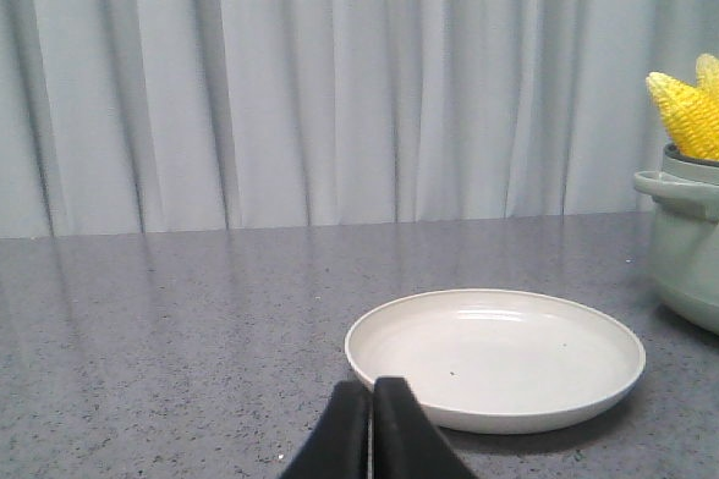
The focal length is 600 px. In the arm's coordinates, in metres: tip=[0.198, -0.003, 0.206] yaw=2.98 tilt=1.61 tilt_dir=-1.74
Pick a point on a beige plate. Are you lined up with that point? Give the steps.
Beige plate: pixel (494, 357)
Where the gripper would land if it went straight down: below the image
Error right in the image ≈ 0.093 m
Error up in the image ≈ 0.283 m
Image right, in the arm's axes = (cos(yaw), sin(yaw)) = (cos(2.98), sin(2.98)) = (-0.987, 0.161)
Image up, in the arm's axes = (-sin(yaw), cos(yaw)) = (-0.161, -0.987)
Move = error right × image right + error up × image up = 0.093 × (-0.987, 0.161) + 0.283 × (-0.161, -0.987) = (-0.137, -0.264) m
Target = tip + move = (0.198, -0.003) + (-0.137, -0.264) = (0.061, -0.267) m
Length of the move = √((-0.137)² + (-0.264)²) = 0.297 m
Lined up (within 0.02 m)? 0.297 ≥ 0.02, so no
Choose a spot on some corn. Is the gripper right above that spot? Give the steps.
Corn: pixel (713, 110)
Where the gripper would land if it went straight down: below the image
Error right in the image ≈ 0.267 m
Error up in the image ≈ 0.359 m
Image right, in the arm's axes = (cos(yaw), sin(yaw)) = (cos(2.98), sin(2.98)) = (-0.987, 0.161)
Image up, in the arm's axes = (-sin(yaw), cos(yaw)) = (-0.161, -0.987)
Move = error right × image right + error up × image up = 0.267 × (-0.987, 0.161) + 0.359 × (-0.161, -0.987) = (-0.321, -0.311) m
Target = tip + move = (0.198, -0.003) + (-0.321, -0.311) = (-0.123, -0.314) m
Length of the move = √((-0.321)² + (-0.311)²) = 0.447 m
Lined up (within 0.02 m)? 0.447 ≥ 0.02, so no
